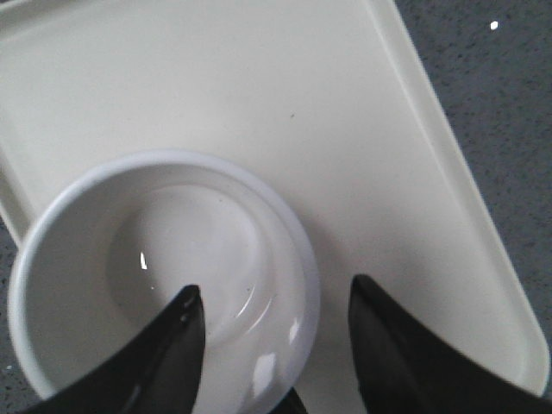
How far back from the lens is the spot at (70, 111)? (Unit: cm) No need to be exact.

21 cm.

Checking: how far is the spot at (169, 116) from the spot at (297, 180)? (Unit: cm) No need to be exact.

7 cm.

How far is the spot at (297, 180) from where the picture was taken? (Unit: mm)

225 mm.

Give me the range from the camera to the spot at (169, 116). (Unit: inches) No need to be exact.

8 in.

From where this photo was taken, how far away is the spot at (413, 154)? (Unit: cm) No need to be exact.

24 cm.

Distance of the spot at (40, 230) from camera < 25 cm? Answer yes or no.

Yes.

